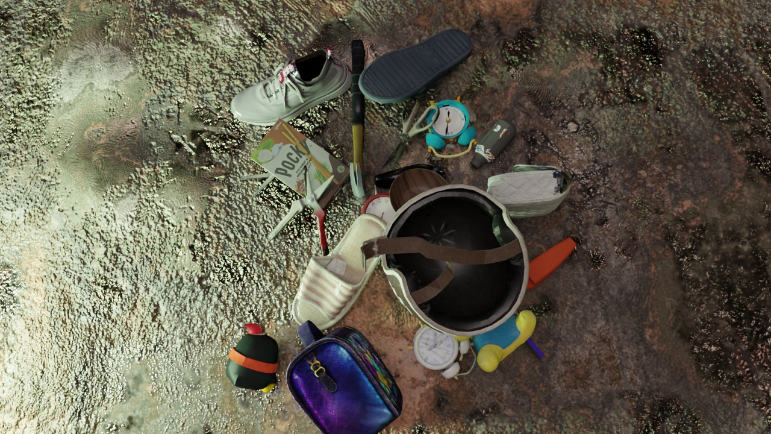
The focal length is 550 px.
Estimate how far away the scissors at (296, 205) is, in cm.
109.8
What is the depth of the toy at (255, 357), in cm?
104.1
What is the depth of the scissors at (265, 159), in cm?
115.0
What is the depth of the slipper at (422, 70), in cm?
111.9
